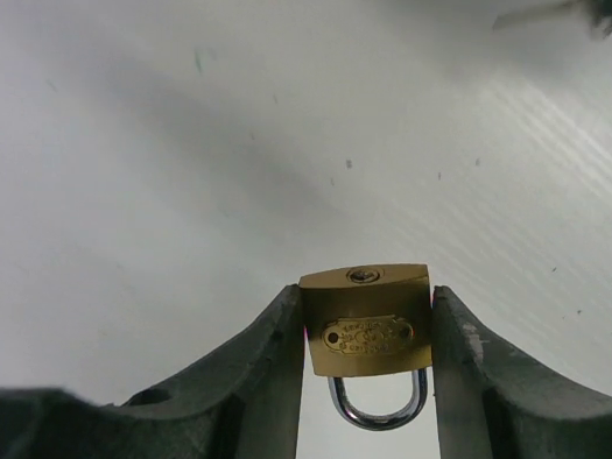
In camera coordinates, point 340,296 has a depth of 0.136m.
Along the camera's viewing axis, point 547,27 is 0.229m out.
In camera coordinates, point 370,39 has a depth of 0.247m.
